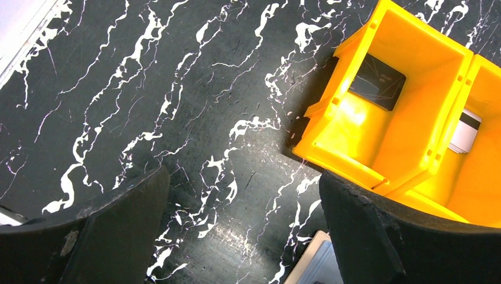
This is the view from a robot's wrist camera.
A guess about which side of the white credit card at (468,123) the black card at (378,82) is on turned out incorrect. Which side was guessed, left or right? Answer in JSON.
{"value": "right"}
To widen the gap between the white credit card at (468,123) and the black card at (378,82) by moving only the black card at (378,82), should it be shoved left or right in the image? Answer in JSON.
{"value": "left"}
